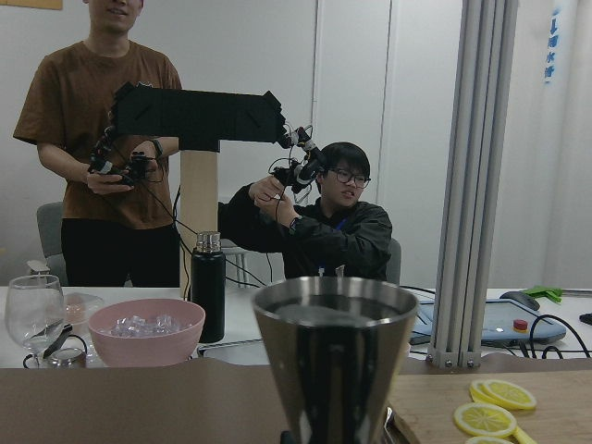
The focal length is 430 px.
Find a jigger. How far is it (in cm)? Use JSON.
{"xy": [336, 333], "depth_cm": 17.6}
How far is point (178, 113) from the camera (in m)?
1.104
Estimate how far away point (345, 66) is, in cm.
249.8
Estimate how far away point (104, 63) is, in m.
1.383
